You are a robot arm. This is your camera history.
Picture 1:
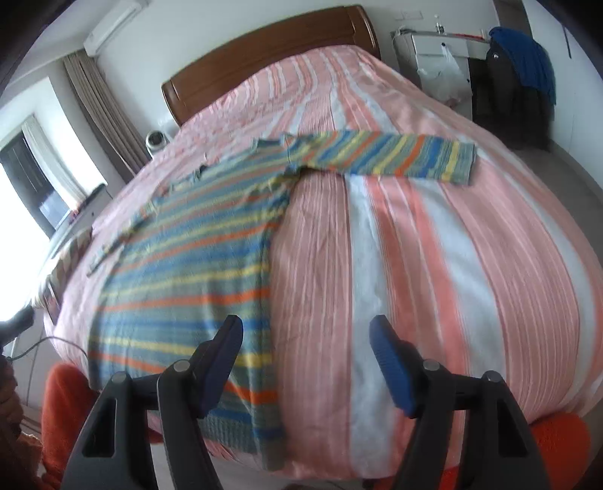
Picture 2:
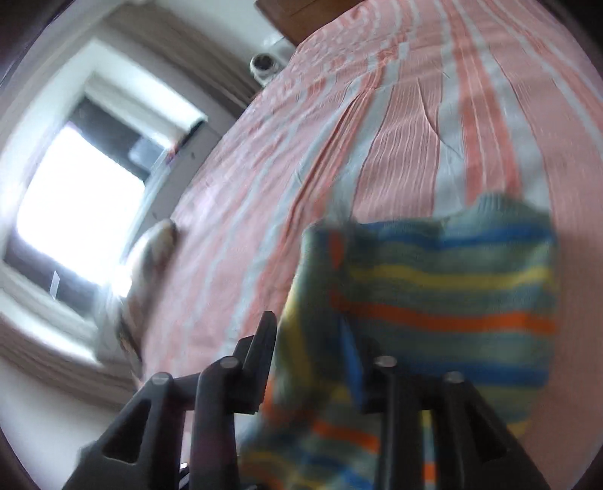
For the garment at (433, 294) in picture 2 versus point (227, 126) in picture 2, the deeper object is point (227, 126) in picture 2.
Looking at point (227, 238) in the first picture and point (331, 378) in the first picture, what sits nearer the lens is point (331, 378) in the first picture.
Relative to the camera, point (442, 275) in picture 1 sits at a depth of sixteen centimetres.
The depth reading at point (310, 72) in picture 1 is one hundred four centimetres.
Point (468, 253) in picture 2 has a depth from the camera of twelve centimetres.
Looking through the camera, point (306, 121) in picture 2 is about thirty-seven centimetres away.
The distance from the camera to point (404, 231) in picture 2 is fourteen centimetres.
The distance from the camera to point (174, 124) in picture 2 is two hundred two centimetres.
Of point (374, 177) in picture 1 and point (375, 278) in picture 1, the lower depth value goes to point (375, 278) in picture 1.
